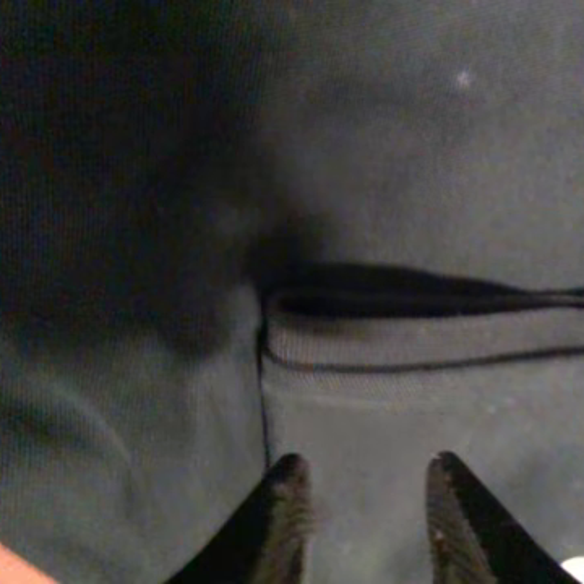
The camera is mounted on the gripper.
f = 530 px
How much more must the gripper move forward for its fingers to be level with the dark fabric located at (117, 156)? No need to be exact. Answer: about 4 centimeters
In the wrist camera image, what side-to-side and up-down translation aligns the tool tip with the dark fabric located at (117, 156)? No need to be exact. Answer: 5 centimeters to the left and 5 centimeters up
